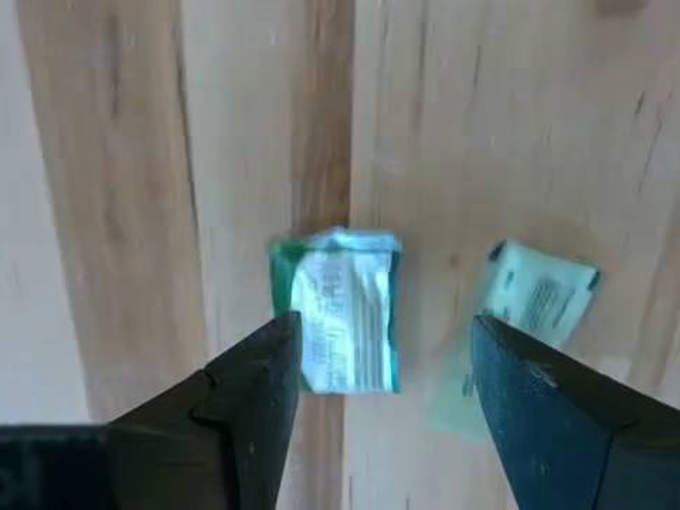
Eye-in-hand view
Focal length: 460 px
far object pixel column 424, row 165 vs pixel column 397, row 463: pixel column 397, row 463
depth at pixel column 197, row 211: 13.3 cm
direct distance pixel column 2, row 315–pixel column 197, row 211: 7.8 cm
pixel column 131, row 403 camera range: 15.7 cm
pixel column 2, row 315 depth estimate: 15.1 cm
